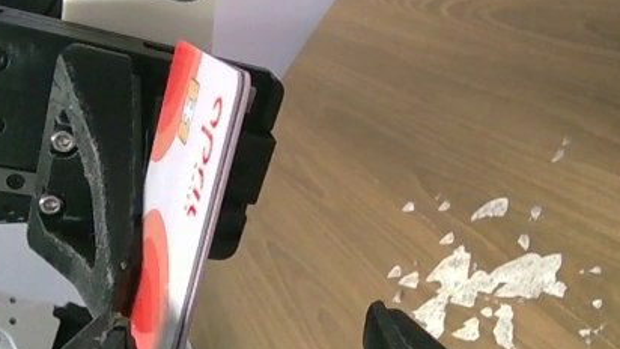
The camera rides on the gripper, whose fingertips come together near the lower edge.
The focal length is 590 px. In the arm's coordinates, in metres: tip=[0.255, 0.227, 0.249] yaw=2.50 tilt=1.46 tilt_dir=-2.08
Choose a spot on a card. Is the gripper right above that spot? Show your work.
Card: at (208, 92)
Spot straight below the gripper: (252, 343)
Offset right in the image: about 0.020 m, ignoring height (the point only appears left of the landing spot because of the viewpoint)
Offset up in the image: about 0.024 m
Image right, in the arm's axes = (cos(yaw), sin(yaw)) = (cos(2.50), sin(2.50)) = (-0.801, 0.598)
Image up, in the arm's axes = (-sin(yaw), cos(yaw)) = (-0.598, -0.801)
Move = offset right * image right + offset up * image up = 0.020 * (-0.801, 0.598) + 0.024 * (-0.598, -0.801) = (-0.030, -0.007) m
Goal = tip + move = (0.255, 0.227) + (-0.030, -0.007) = (0.225, 0.220) m
Length of the move = sqrt((-0.030)^2 + (-0.007)^2) = 0.031 m
Lined up (within 0.02 m)? 0.031 >= 0.02, so no
